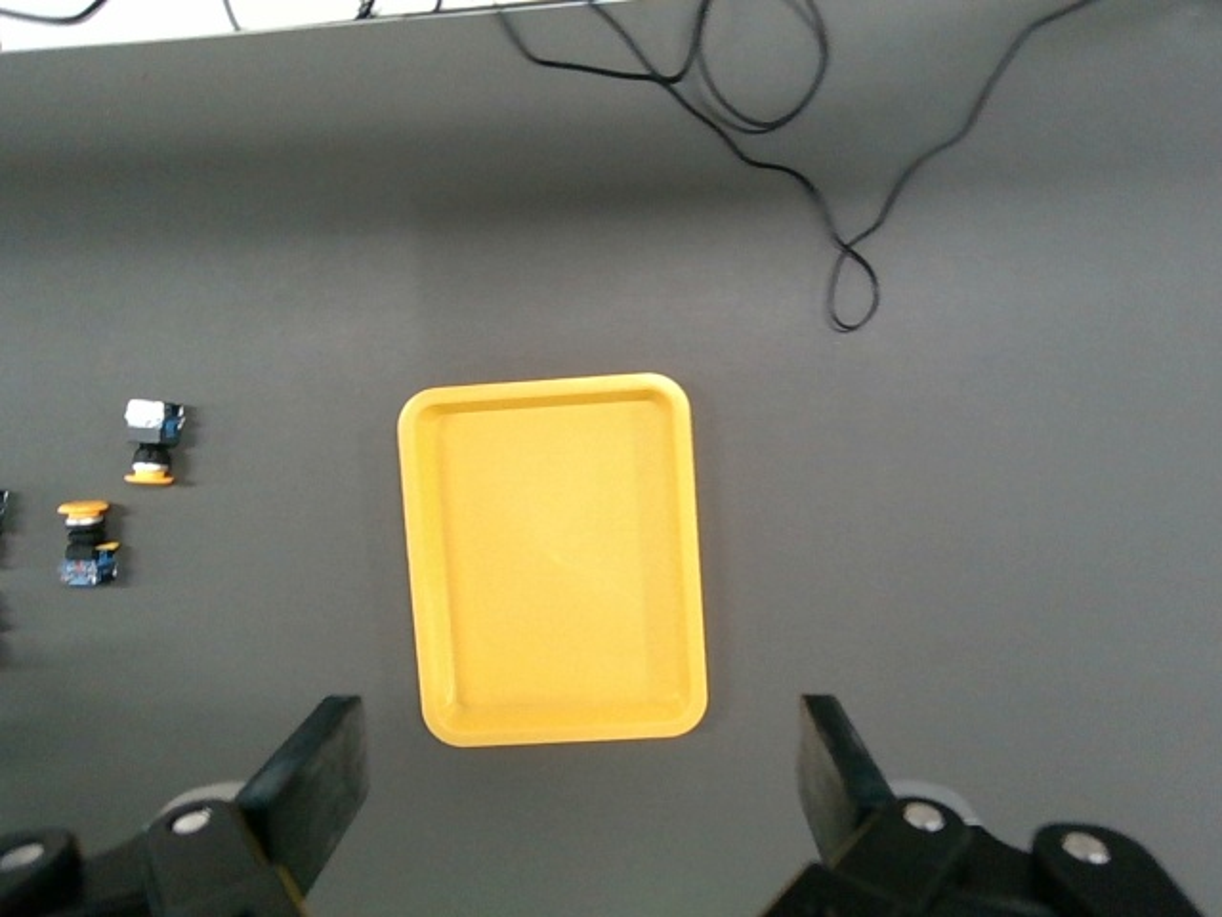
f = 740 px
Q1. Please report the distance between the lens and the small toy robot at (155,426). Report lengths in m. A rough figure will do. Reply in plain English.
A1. Maybe 0.70 metres.

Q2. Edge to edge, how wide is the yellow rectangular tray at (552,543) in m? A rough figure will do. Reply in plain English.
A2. Probably around 0.27 metres.

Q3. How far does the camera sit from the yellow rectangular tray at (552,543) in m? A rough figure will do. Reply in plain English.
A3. Roughly 0.70 metres from the viewpoint.

